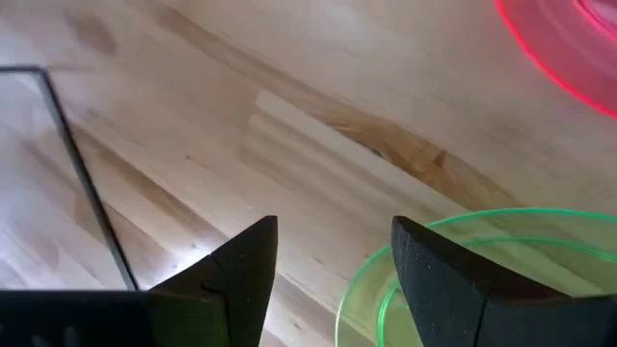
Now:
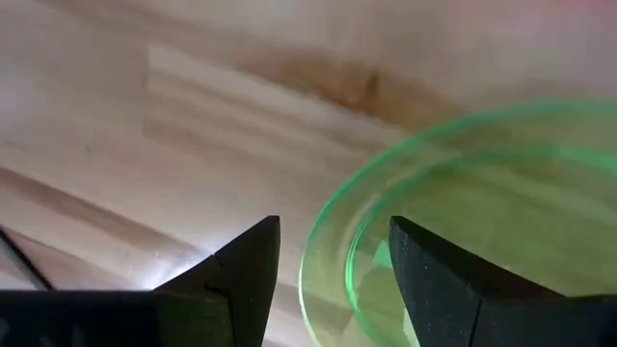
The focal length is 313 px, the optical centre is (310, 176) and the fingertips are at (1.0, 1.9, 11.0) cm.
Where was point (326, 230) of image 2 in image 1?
[373, 269]
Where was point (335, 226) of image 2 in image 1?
[381, 268]
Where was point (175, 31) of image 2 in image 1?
[284, 83]
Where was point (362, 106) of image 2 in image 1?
[425, 176]
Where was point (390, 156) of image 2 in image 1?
[445, 222]
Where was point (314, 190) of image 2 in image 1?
[371, 234]
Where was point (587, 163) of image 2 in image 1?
out of view
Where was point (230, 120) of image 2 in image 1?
[309, 161]
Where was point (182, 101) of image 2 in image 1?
[274, 137]
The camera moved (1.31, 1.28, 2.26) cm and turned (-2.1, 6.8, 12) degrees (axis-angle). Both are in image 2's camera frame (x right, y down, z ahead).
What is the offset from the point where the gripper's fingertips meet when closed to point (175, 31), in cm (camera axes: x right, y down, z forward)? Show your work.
In image 1: (284, 83)
Lens distortion: small
With the camera's turn undone = (284, 83) rotated by (2.1, -6.8, -12) degrees = (225, 80)
Disparity in x = 225 - 175 = 50 px
Pixels from centre = 225 - 310 = -85 px
Depth = (focal length * move right - pixels from centre * move ahead) / disparity = (313 * 1.31 - (-85) * 2.26) / 50 = (410.03 - (-192.1)) / 50 = 602.13 / 50 = 12.0 cm
Right of the camera = (x - centre x) * depth / focal length = (175 - 310) * 12.0 / 313 = -5.2 cm
Down from the camera = (y - centre y) * depth / focal length = (31 - 176) * 12.0 / 313 = -5.6 cm
From the fingertips = (right, down, depth) - fingertips = (-5.2, -5.6, 12.0) - (1.0, 1.9, 11.0) = (-6.2, -7.5, 1.0) cm
Is that point where the fingertips would close? no
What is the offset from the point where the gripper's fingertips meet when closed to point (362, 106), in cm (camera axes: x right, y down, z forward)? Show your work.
In image 1: (425, 176)
Lens distortion: small
With the camera's turn undone = (425, 176) rotated by (2.1, -6.8, -12) degrees = (381, 145)
Disparity in y = 145 - 106 = 39 px
Pixels from centre = 145 - 176 = -31 px
Depth = (focal length * move down - pixels from centre * move ahead) / disparity = (313 * 1.28 - (-31) * 2.26) / 39 = (400.64 - (-70.06)) / 39 = 470.7 / 39 = 12.1 cm
Right of the camera = (x - centre x) * depth / focal length = (362 - 310) * 12.1 / 313 = 2.0 cm
Down from the camera = (y - centre y) * depth / focal length = (106 - 176) * 12.1 / 313 = -2.7 cm
From the fingertips = (right, down, depth) - fingertips = (2.0, -2.7, 12.1) - (1.0, 1.9, 11.0) = (1.0, -4.6, 1.1) cm
Is that point where the fingertips would close? no
